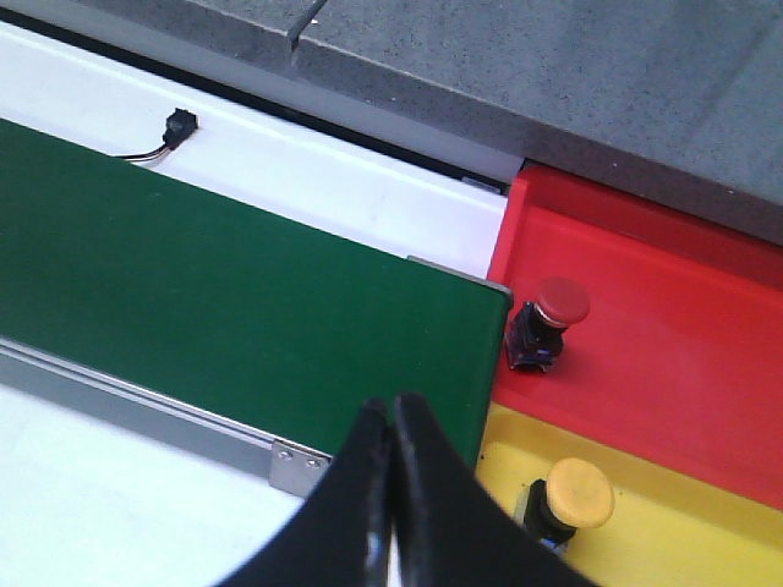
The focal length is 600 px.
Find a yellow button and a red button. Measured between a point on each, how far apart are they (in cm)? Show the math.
Yellow button: at (580, 495), depth ~ 32.9 cm
Red button: at (564, 300), depth ~ 40.6 cm
Gap across the image ~ 10.4 cm
Depth gap = 40.6 - 32.9 = 7.7 cm
Distance = sqrt(gap across the image**2 + depth gap**2) = sqrt(10.4**2 + 7.7**2) = 12.9 cm
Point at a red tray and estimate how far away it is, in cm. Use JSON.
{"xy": [667, 376], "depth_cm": 48.1}
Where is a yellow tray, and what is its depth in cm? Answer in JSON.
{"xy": [678, 531], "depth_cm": 40.4}
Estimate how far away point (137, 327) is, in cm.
35.1
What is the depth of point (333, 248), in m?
0.41
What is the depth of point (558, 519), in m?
0.33
